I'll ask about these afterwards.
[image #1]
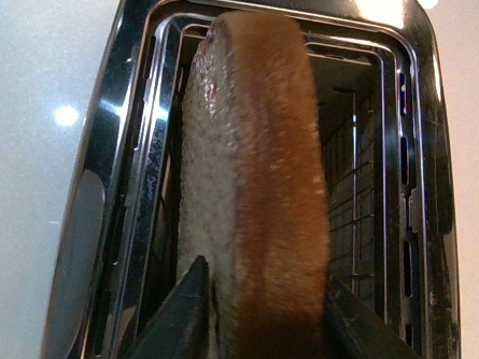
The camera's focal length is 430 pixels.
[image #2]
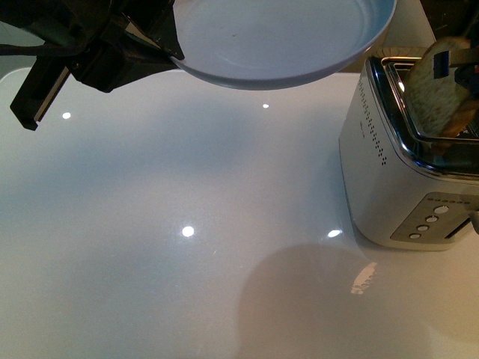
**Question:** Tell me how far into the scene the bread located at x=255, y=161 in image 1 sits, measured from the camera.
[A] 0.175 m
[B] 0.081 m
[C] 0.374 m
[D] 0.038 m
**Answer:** B

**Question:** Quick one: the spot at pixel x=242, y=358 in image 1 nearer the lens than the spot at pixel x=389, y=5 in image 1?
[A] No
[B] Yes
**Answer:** B

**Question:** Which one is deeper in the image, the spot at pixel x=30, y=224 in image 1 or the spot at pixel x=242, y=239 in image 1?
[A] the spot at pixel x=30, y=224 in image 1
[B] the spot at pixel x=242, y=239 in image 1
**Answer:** A

